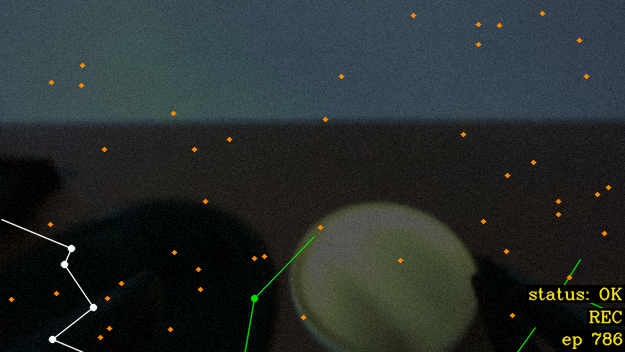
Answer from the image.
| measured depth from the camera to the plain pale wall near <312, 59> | 568 mm |
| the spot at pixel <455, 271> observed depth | 323 mm |
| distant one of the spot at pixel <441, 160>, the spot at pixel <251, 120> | the spot at pixel <251, 120> |
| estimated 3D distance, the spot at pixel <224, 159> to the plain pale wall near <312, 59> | 240 mm |
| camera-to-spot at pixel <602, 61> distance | 497 mm |
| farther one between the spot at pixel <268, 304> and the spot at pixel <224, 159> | the spot at pixel <224, 159> |
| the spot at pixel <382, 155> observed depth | 524 mm |
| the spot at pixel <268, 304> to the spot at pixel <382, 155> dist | 304 mm |
